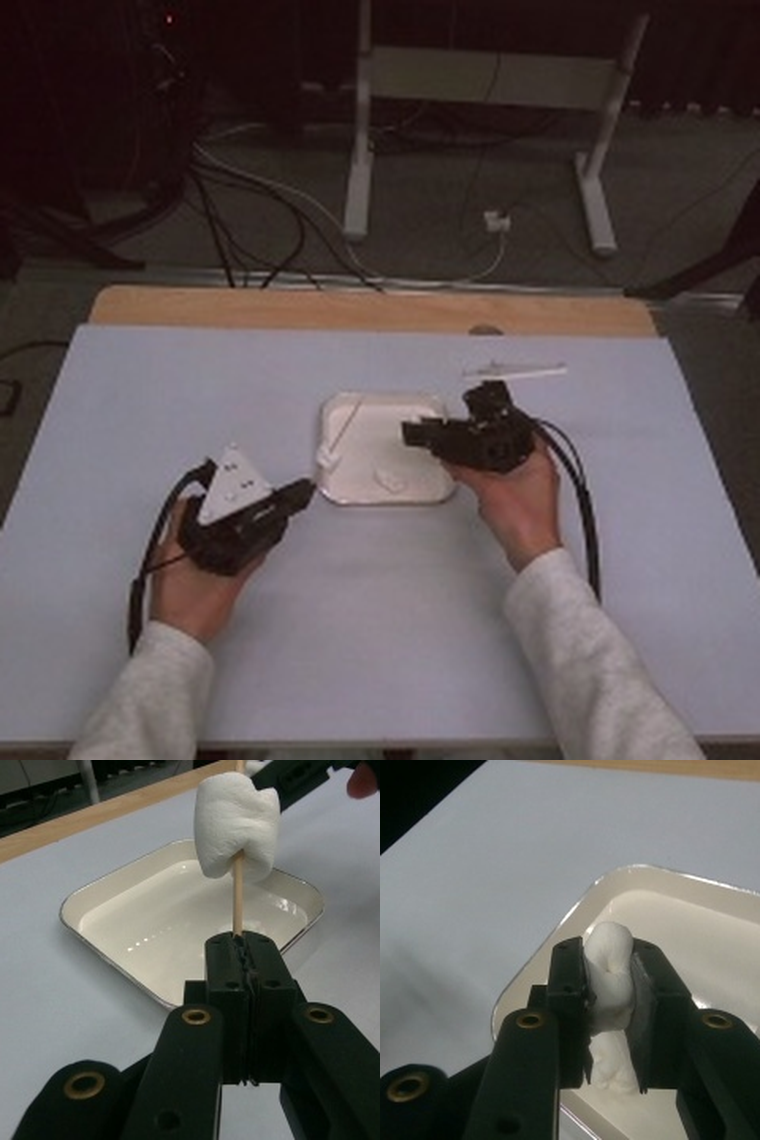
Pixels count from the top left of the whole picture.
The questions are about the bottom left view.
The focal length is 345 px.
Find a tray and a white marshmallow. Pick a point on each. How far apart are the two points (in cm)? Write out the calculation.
Tray: pixel (108, 906), depth: about 27.2 cm
White marshmallow: pixel (236, 827), depth: about 17.9 cm
Gap in the image plane: about 9.7 cm
Depth gap = 27.2 - 17.9 = 9.3 cm
Straight-line distance = sqrt(gap in the image plane^2 + depth gap^2) = sqrt(9.7^2 + 9.3^2) = 13.4 cm
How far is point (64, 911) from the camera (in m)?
0.243
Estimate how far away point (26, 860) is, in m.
0.329
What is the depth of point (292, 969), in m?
0.226
